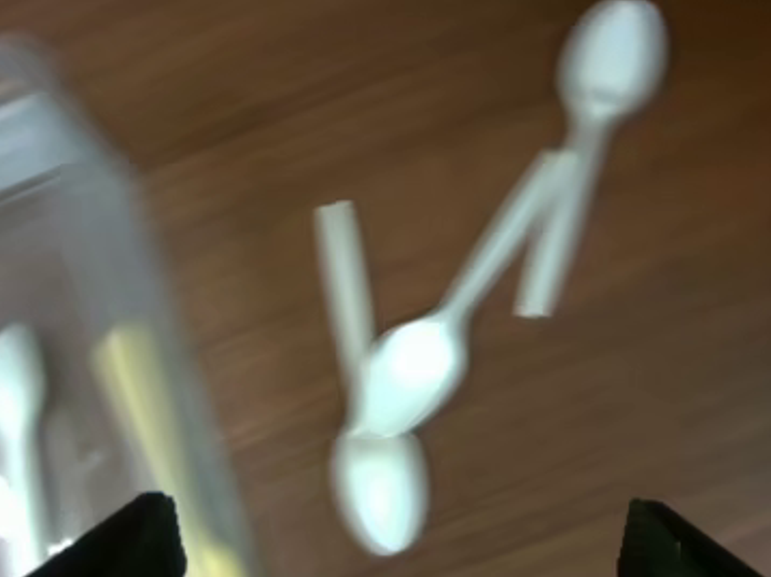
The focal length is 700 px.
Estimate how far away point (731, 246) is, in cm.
33.6
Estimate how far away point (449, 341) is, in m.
0.332
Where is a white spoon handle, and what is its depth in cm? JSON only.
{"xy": [530, 192], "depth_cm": 35.0}
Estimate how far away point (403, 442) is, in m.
0.323
